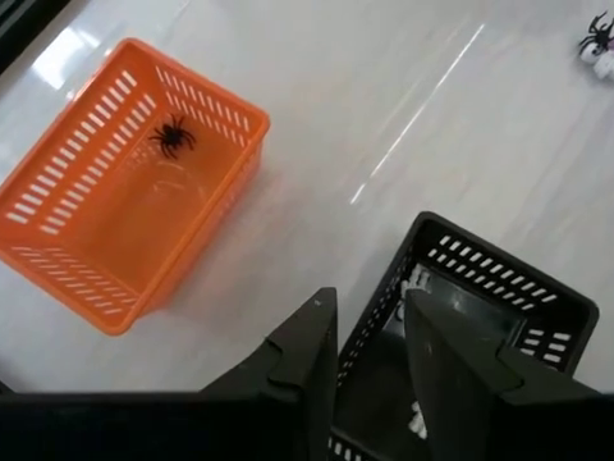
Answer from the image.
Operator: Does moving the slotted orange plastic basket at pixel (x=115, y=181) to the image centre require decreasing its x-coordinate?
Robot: no
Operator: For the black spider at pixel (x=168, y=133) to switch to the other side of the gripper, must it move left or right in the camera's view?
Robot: right
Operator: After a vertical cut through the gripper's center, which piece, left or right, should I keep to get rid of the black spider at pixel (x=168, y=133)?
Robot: right
